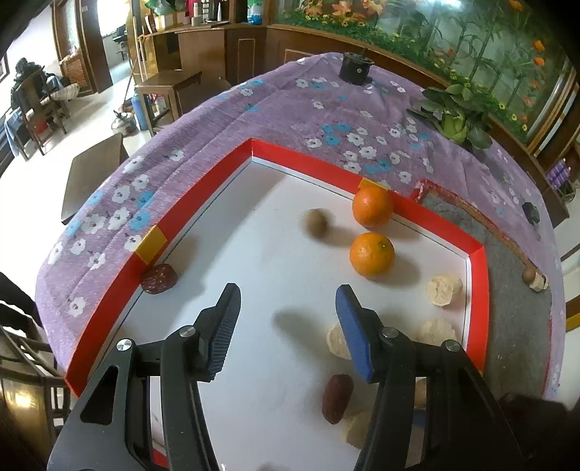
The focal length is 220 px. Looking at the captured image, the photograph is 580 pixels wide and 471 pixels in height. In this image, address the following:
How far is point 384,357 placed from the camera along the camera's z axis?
6.5cm

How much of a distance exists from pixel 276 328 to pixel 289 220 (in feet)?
0.284

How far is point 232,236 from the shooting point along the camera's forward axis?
0.549 feet

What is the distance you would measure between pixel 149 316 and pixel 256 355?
7.8 centimetres

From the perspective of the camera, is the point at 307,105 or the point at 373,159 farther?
the point at 307,105

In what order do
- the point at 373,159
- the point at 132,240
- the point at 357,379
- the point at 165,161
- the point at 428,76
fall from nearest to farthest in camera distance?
the point at 357,379 < the point at 132,240 < the point at 165,161 < the point at 373,159 < the point at 428,76

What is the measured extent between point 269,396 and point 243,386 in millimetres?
17

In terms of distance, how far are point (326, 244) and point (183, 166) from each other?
0.164m

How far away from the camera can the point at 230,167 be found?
19.2 centimetres

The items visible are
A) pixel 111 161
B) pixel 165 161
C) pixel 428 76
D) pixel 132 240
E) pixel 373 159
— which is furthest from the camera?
pixel 428 76

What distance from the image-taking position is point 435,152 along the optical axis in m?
0.285

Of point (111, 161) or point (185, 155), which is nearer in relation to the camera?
point (185, 155)

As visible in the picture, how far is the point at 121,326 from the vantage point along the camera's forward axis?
0.118 metres

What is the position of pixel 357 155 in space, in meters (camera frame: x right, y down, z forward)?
(0.084, -0.098, 0.246)

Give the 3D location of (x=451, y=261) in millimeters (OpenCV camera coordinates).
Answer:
(163, 24, 177)

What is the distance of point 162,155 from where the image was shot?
20.8cm

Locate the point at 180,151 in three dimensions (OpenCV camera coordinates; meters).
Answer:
(-0.119, -0.096, 0.218)

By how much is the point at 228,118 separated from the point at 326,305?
248 mm

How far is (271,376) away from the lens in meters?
0.117

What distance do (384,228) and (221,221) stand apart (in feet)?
0.460

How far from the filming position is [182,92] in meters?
0.933

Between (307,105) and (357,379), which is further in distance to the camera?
(307,105)

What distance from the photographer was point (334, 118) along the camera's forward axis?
0.283 m
